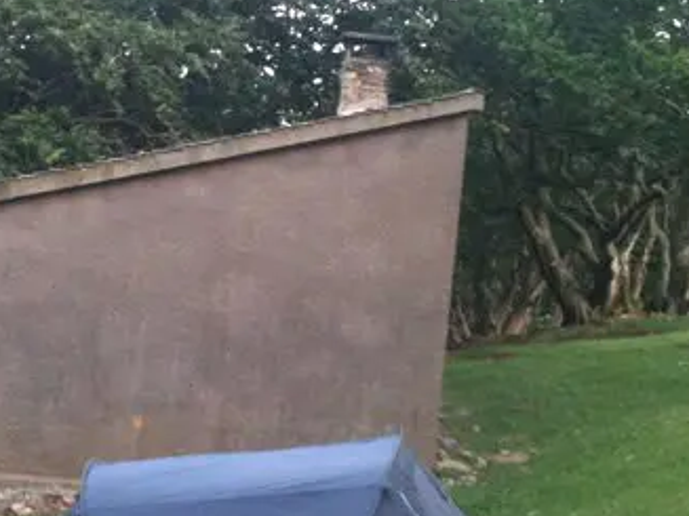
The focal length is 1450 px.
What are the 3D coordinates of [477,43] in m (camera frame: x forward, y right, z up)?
(29.01, 2.61, 4.25)

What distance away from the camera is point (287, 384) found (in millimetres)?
16970

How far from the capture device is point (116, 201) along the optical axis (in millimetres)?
16717

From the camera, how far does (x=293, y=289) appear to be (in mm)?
17009

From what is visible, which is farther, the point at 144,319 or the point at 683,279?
the point at 683,279

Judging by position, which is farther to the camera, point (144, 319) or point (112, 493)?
point (144, 319)

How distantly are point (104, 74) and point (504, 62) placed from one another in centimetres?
817

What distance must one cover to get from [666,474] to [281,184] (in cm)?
544

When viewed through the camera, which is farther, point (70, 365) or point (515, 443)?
point (515, 443)

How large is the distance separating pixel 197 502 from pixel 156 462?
79cm

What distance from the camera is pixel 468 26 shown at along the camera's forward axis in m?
28.7

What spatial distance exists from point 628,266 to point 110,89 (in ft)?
45.3

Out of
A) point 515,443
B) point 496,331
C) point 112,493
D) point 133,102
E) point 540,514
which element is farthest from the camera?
point 496,331

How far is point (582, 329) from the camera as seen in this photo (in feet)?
101

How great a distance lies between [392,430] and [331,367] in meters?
1.02

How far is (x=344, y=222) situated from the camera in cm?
1713

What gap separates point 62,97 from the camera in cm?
2670

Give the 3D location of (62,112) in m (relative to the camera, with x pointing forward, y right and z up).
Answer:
(25.55, -5.01, 2.58)

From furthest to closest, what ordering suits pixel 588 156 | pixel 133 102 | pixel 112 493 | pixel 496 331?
pixel 496 331, pixel 588 156, pixel 133 102, pixel 112 493

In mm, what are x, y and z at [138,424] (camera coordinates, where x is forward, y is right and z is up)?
(16614, -2378, -1915)

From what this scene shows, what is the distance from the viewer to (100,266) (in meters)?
16.6

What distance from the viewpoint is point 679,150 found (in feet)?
89.8

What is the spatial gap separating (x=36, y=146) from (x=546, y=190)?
41.2ft
